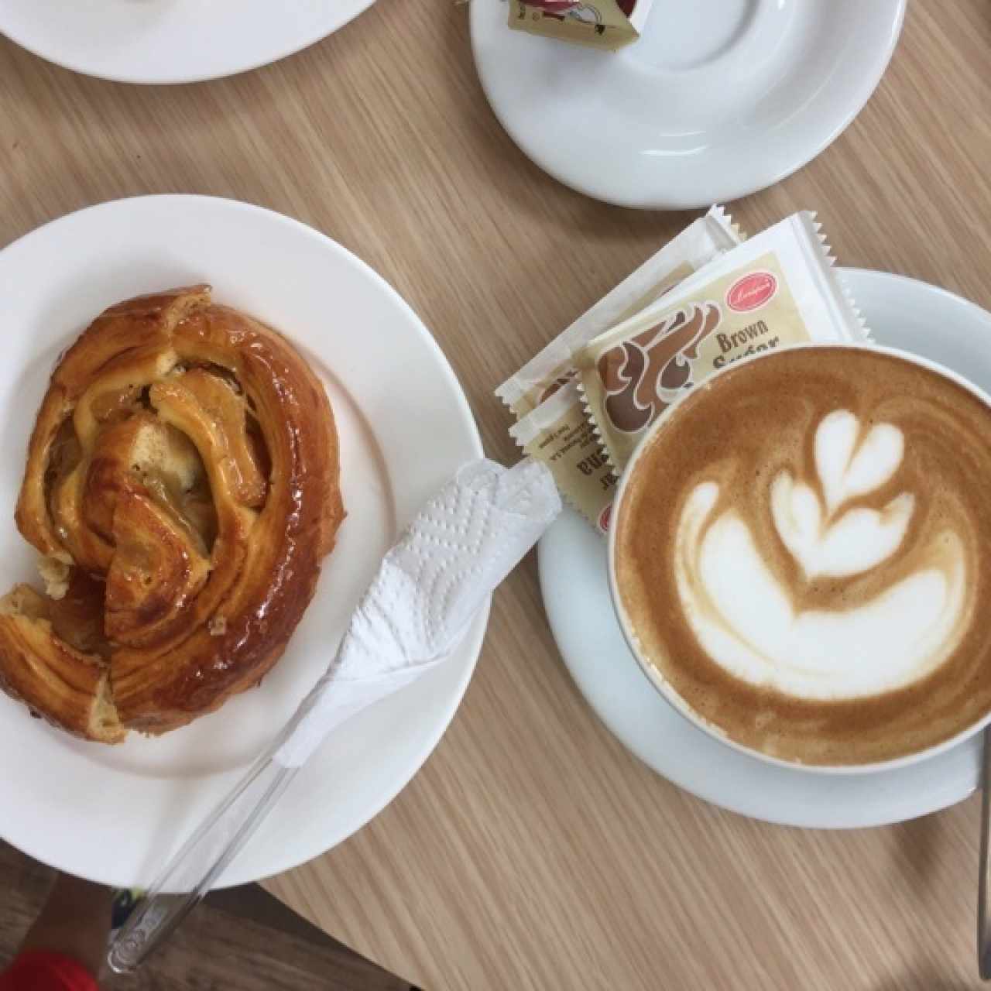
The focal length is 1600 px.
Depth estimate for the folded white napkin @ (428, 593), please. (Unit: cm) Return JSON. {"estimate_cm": 45.4}
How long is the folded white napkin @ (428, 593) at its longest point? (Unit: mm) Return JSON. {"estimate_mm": 112}
